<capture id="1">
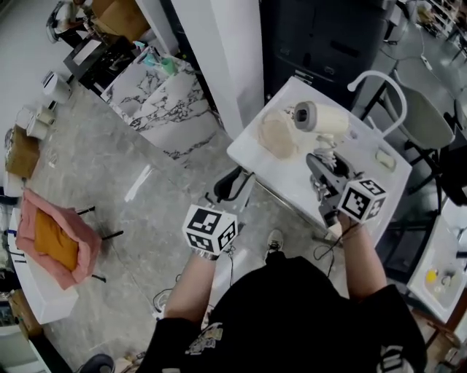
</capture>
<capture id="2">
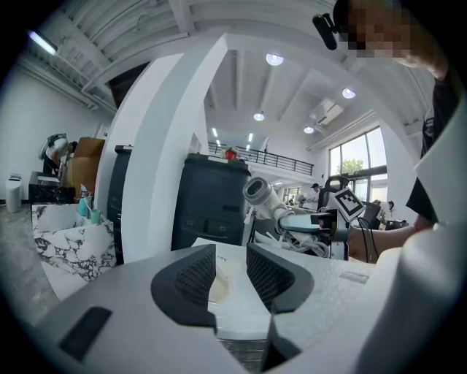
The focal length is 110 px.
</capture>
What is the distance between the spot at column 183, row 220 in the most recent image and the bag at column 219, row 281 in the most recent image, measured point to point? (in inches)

The 3D distance between the spot at column 183, row 220 in the most recent image and the bag at column 219, row 281 in the most recent image comes to 20.7in.

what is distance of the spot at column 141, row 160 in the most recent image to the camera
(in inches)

The spot at column 141, row 160 in the most recent image sits 17.8in from the camera.

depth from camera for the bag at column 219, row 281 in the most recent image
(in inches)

The range from the camera to the bag at column 219, row 281 in the most recent image is 12.1in.

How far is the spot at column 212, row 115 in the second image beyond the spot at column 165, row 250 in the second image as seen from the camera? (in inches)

Along the optical axis, the spot at column 212, row 115 in the second image is offset behind the spot at column 165, row 250 in the second image by 200.1in.

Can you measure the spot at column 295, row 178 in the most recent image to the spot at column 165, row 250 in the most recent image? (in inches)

The real-world distance between the spot at column 295, row 178 in the most recent image and the spot at column 165, row 250 in the most recent image is approximately 273.2in.

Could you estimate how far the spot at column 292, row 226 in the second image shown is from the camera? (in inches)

The range from the camera to the spot at column 292, row 226 in the second image shown is 8.5in.

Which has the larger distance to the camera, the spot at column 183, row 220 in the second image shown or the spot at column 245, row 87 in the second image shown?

Of the spot at column 183, row 220 in the second image shown and the spot at column 245, row 87 in the second image shown, the one with the larger depth is the spot at column 245, row 87 in the second image shown.

